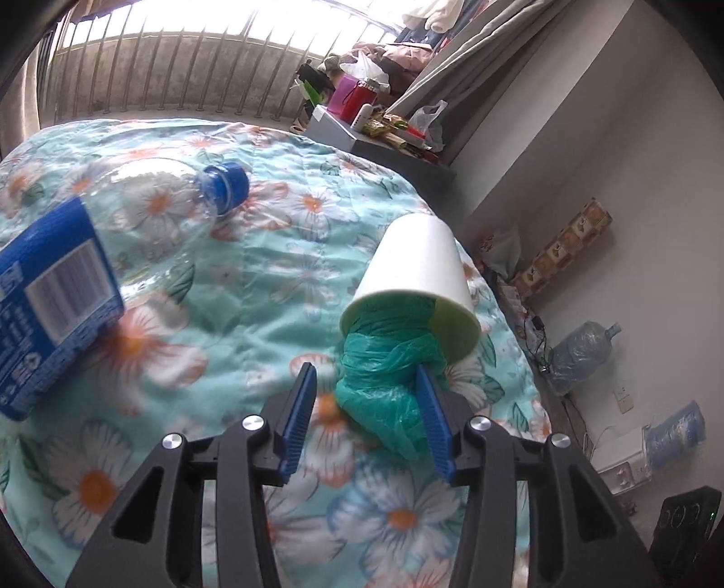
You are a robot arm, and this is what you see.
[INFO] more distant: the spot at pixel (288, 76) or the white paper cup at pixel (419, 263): The spot at pixel (288, 76).
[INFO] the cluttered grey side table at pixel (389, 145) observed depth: 890 mm.
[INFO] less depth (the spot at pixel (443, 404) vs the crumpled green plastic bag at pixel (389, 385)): The spot at pixel (443, 404).
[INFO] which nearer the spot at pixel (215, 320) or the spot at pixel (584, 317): The spot at pixel (215, 320).
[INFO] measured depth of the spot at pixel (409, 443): 115 mm.
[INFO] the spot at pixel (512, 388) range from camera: 196 mm.
